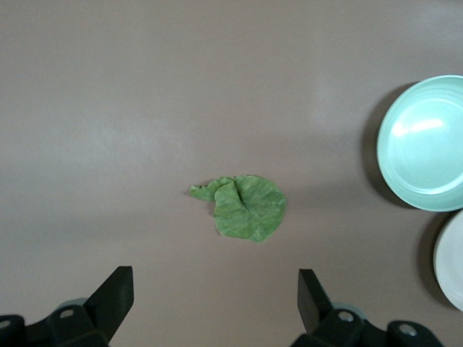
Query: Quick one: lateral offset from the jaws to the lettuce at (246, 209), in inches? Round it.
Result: right 1
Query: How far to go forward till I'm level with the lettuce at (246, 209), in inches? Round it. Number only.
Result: 10
